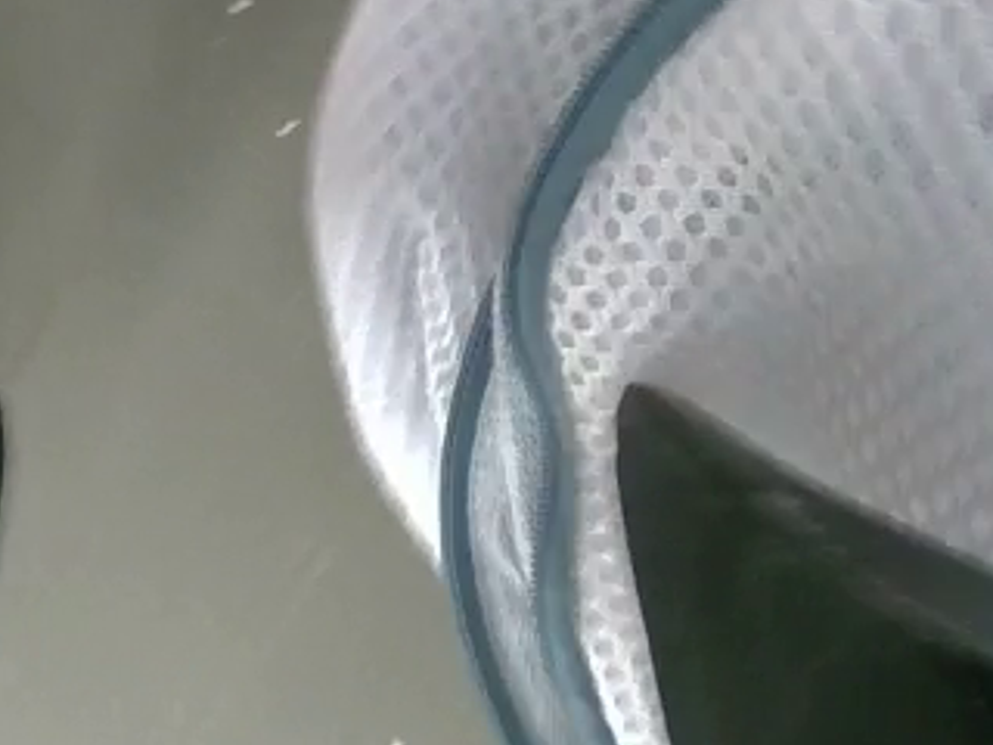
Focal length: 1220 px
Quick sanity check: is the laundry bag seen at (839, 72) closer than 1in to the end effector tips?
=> no
